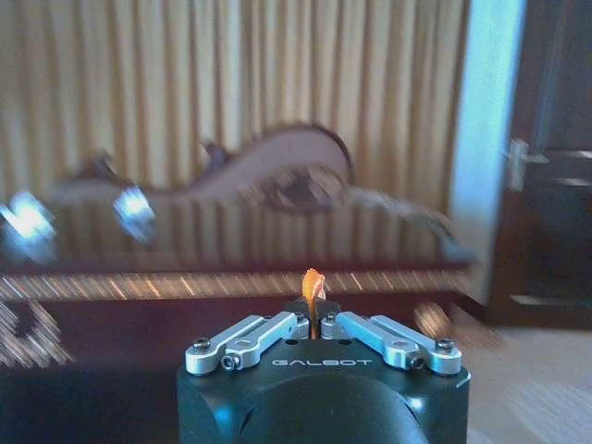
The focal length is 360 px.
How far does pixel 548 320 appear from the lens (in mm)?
1916

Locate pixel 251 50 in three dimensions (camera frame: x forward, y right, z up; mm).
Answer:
(2375, -274, 1149)

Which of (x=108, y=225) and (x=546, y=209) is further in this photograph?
(x=546, y=209)

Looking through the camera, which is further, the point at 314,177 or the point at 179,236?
the point at 314,177

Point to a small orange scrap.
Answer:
(313,288)

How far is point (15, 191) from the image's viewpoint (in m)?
2.373

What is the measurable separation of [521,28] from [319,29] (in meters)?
1.218

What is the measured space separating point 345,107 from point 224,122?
852mm

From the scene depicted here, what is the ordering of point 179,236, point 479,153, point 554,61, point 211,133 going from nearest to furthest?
point 179,236 < point 554,61 < point 479,153 < point 211,133

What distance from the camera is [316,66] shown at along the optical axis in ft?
8.110

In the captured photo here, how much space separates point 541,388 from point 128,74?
2.778 meters

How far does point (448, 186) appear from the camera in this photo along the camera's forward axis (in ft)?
8.939

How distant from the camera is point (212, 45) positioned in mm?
2313

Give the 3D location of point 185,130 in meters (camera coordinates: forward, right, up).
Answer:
(2.432, -0.722, 0.631)

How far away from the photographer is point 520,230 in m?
1.849

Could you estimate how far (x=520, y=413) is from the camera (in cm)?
132.6

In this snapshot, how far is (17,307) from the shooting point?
0.439 m

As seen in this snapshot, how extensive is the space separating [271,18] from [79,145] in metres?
1.523
